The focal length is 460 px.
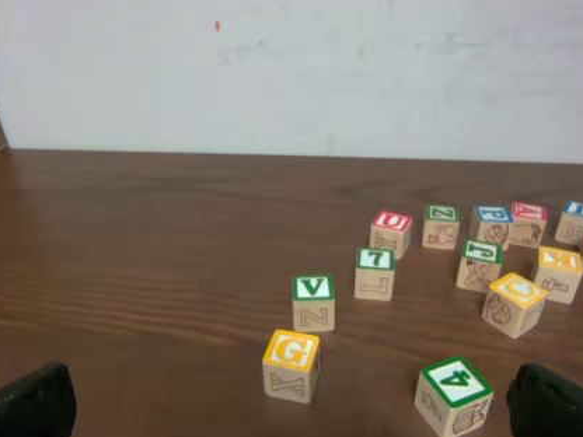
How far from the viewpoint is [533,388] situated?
8.4 centimetres

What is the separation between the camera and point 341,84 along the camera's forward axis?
1.904 feet

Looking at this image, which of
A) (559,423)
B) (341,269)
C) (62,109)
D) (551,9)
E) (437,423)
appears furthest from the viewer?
(62,109)

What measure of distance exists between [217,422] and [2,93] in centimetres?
62.1

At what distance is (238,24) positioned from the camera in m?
0.564

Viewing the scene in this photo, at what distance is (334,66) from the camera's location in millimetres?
570

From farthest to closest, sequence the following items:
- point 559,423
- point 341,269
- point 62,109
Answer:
point 62,109
point 341,269
point 559,423

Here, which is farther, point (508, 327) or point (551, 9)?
point (551, 9)

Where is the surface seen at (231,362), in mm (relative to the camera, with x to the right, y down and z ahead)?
(-42, 100, 315)

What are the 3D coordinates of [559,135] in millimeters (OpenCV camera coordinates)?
(335, -104, 569)

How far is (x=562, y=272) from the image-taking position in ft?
1.132

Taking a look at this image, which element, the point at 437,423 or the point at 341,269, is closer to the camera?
the point at 437,423

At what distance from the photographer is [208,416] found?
27.8 centimetres

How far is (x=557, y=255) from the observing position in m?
0.360

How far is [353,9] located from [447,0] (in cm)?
10.5

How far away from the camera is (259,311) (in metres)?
0.360

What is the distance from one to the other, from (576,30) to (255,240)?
42.9 cm

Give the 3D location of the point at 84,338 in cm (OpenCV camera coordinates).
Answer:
(-15.6, 9.1, 34.0)

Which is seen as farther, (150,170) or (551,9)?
(150,170)

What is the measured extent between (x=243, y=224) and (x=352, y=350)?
20.0cm

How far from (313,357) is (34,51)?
59.3cm

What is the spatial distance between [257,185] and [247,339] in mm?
255

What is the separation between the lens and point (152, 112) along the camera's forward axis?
63.9 cm
